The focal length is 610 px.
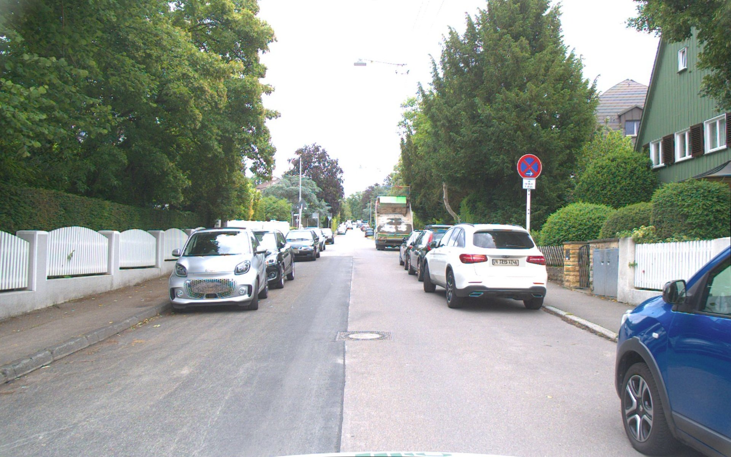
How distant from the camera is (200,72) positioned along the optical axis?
570 inches

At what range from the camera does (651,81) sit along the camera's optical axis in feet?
78.4

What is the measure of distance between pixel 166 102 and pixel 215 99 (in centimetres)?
274

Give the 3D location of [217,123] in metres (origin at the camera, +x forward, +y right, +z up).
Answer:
(18.52, -4.63, 2.91)

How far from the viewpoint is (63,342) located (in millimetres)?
8113

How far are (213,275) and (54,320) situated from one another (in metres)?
2.71

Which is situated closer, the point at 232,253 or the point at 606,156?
the point at 232,253

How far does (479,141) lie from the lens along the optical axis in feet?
96.6

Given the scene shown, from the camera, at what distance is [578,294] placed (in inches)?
580

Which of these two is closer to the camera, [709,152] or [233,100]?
[233,100]

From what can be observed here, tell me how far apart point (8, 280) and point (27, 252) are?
0.72 metres

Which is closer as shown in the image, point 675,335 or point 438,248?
point 675,335

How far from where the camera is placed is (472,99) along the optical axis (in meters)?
27.7

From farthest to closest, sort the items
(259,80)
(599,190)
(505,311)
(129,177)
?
1. (599,190)
2. (129,177)
3. (259,80)
4. (505,311)

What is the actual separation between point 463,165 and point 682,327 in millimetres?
22275

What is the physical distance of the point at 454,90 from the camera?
30.7 metres

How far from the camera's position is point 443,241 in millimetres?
14308

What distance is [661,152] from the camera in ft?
77.4

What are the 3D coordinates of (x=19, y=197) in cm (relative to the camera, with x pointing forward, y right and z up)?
(1093, -625, 45)

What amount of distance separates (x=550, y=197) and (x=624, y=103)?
61.6 feet

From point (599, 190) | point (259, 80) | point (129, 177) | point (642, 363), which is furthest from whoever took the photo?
point (599, 190)

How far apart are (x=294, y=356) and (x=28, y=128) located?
197 inches

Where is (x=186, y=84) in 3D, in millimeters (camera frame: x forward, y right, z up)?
(14214, -4268, 3084)
